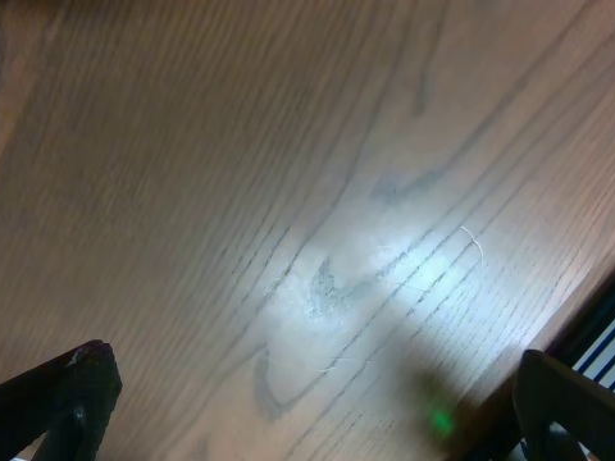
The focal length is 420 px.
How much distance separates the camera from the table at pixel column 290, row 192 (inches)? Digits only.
9.3
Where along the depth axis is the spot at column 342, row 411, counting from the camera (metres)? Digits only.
0.299
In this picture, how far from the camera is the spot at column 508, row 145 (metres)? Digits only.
0.251
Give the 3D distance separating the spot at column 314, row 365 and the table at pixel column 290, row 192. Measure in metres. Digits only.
0.122
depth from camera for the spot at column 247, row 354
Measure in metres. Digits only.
0.268
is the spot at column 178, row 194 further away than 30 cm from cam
no
